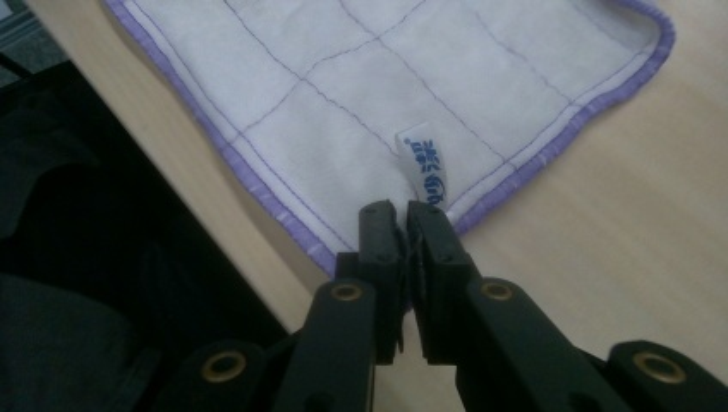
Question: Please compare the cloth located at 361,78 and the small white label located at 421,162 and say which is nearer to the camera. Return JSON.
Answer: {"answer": "small white label"}

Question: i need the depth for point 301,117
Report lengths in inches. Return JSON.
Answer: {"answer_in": 6.2}

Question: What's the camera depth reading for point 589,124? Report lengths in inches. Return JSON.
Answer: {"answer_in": 6.1}

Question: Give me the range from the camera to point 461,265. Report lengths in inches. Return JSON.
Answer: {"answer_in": 2.9}

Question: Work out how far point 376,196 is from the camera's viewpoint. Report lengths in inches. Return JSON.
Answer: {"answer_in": 5.3}

